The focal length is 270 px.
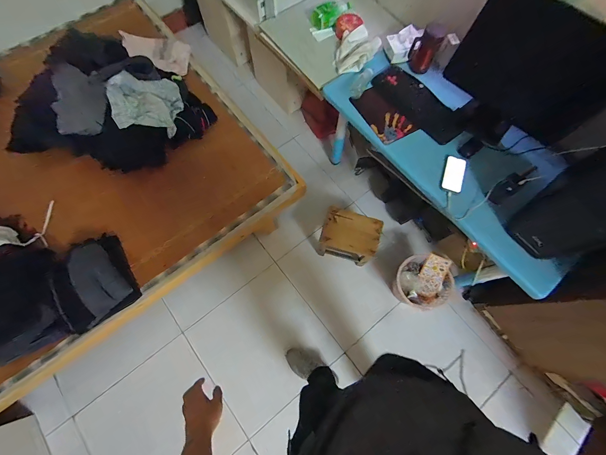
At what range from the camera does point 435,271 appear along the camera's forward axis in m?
1.322

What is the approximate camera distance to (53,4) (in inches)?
62.88

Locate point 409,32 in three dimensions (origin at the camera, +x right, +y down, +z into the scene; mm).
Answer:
(492, -902, 1247)

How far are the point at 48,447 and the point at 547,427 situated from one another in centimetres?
239.7

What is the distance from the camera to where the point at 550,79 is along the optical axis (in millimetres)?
1063

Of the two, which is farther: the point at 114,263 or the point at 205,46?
the point at 205,46

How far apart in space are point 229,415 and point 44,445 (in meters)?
0.891

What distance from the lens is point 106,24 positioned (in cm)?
165.5

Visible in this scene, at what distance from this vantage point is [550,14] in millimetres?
872

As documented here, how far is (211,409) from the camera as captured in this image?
581mm

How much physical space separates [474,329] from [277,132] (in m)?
1.778

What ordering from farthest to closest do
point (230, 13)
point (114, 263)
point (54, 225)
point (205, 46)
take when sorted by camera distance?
point (205, 46)
point (230, 13)
point (54, 225)
point (114, 263)

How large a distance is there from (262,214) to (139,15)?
4.879ft

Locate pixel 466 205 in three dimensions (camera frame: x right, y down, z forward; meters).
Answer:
(0.629, -0.083, 1.037)

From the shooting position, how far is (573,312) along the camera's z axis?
1130 millimetres

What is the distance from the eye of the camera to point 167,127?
136.2 centimetres

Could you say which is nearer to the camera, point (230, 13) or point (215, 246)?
point (215, 246)

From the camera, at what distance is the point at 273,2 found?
135.5 cm

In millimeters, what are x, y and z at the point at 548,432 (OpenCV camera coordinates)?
(1196, 998, 1314)

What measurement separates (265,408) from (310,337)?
41.3cm

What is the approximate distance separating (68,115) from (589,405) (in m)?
2.644

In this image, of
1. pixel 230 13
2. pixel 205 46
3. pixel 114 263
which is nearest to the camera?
pixel 114 263

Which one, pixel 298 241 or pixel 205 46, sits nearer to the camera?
pixel 298 241
